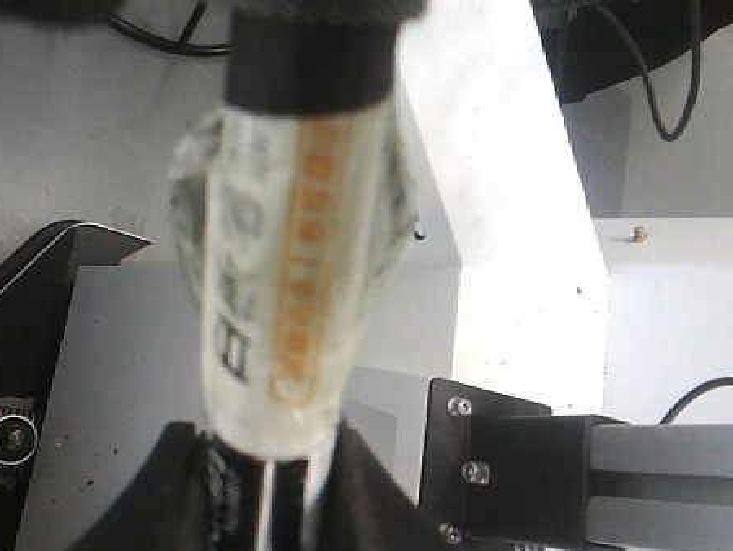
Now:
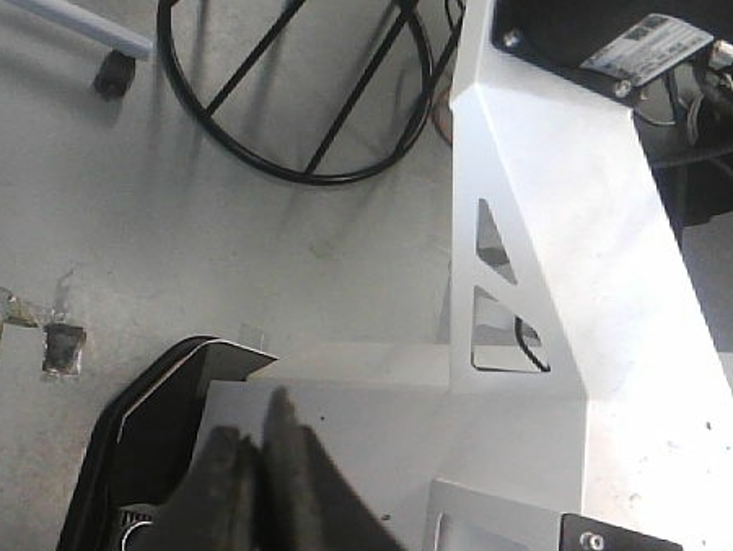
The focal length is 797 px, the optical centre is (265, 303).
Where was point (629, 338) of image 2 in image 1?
[504, 200]
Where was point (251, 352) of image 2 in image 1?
[124, 236]
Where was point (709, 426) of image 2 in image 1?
[579, 290]
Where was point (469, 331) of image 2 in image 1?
hidden
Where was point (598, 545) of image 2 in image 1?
[466, 409]
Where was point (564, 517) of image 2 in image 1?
[432, 382]
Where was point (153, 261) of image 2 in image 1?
[12, 138]
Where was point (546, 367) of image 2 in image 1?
[421, 235]
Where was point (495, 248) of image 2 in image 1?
hidden
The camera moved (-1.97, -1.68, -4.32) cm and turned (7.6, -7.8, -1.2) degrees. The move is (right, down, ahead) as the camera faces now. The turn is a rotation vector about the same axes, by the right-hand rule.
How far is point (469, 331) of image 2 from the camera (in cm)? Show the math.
In image 1: hidden, so can't triangulate
Depth ≈ 54.1 cm
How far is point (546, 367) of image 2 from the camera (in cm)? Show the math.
In image 1: (421, 235)
Lens distortion: small
With the camera's turn undone = (421, 235) rotated by (-7.6, 7.8, 1.2) degrees = (537, 345)
Disparity in y = 345 - 367 = -22 px
Pixels from centre = 345 - 303 = 42 px
Depth = (focal length × move down - pixels from centre × move ahead) / disparity = (797 × (-1.68) - 42 × (-4.32)) / (-22) = (-1338.96 - (-181.44)) / (-22) = -1157.52 / (-22) = 52.6 cm
